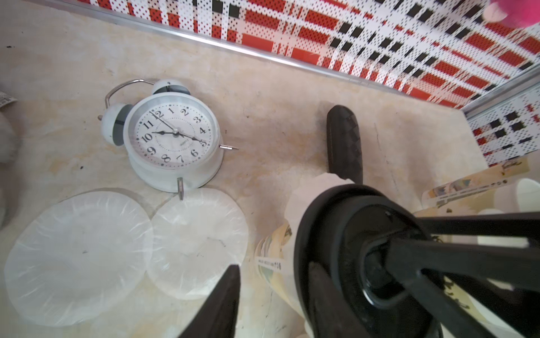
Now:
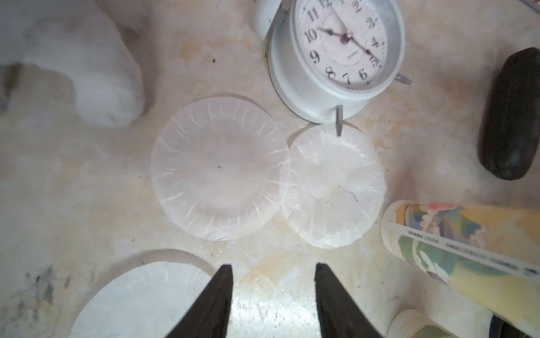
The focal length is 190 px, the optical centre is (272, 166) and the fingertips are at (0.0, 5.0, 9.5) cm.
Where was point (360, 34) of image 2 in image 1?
[188, 129]
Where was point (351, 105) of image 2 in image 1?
[192, 174]
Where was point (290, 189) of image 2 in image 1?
[156, 253]
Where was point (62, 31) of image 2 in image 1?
out of view
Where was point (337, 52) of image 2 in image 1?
[171, 143]
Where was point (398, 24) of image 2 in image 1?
[212, 118]
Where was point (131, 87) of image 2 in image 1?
out of view
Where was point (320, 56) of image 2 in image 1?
[156, 149]
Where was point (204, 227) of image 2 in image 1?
[61, 314]
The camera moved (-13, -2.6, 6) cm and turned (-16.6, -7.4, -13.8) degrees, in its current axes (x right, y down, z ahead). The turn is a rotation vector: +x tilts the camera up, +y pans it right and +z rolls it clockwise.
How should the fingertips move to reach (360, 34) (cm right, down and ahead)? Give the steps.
Match in image 1: (188, 129)
Lens distortion: small
With the camera's turn undone = (188, 129) rotated by (16.6, 7.4, 13.8) degrees = (226, 52)
Disparity in x = 226 - 360 = -134 px
Pixels from centre = 226 - 272 = -46 px
Depth = (focal length * move right - pixels from centre * move ahead) / disparity = (190 * (-13) - (-46) * 6) / (-134) = (-2470 - (-276)) / (-134) = -2194 / (-134) = 16.4 cm
Right of the camera: about 7.5 cm
Down from the camera: about -10.7 cm
Offset = (right, down, depth) - fingertips = (7.5, -10.7, 16.4) - (0.0, 5.0, 9.5) = (7.5, -15.7, 6.9) cm
Between the fingers? no
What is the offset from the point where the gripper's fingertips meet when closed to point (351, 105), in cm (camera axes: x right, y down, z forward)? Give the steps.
Match in image 1: (192, 174)
Lens distortion: small
With the camera's turn undone = (192, 174) rotated by (16.6, 7.4, 13.8) degrees = (224, 103)
Disparity in x = 224 - 351 = -127 px
Pixels from centre = 224 - 272 = -48 px
Depth = (focal length * move right - pixels from centre * move ahead) / disparity = (190 * (-13) - (-48) * 6) / (-127) = (-2470 - (-288)) / (-127) = -2182 / (-127) = 17.2 cm
Right of the camera: about 7.1 cm
Down from the camera: about -5.2 cm
Offset = (right, down, depth) - fingertips = (7.1, -5.2, 17.2) - (0.0, 5.0, 9.5) = (7.1, -10.2, 7.7) cm
Between the fingers? no
